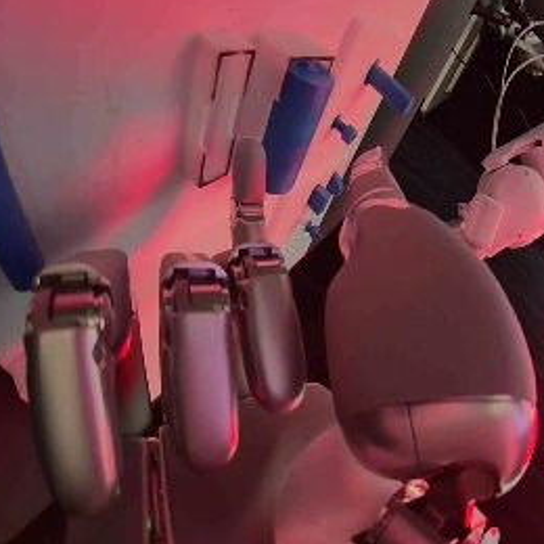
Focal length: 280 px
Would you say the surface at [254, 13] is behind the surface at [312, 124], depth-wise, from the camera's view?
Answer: No
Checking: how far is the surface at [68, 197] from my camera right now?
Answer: Approximately 8.6 cm
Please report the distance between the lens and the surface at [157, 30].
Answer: Approximately 7.2 cm
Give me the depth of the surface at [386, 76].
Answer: Approximately 18.6 cm
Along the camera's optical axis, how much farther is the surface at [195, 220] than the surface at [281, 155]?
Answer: Approximately 2.6 cm
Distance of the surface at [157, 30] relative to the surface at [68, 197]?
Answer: Approximately 5.6 cm
